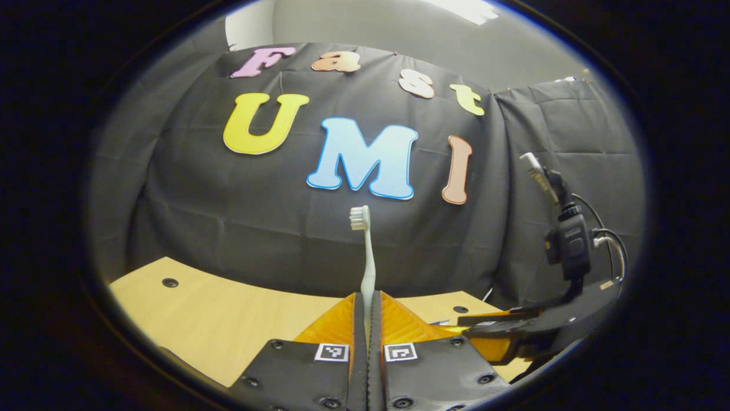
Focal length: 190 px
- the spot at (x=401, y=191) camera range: 73.8 cm
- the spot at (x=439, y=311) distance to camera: 53.2 cm
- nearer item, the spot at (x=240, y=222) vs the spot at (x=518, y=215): the spot at (x=240, y=222)
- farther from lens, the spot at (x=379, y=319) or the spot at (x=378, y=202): the spot at (x=378, y=202)
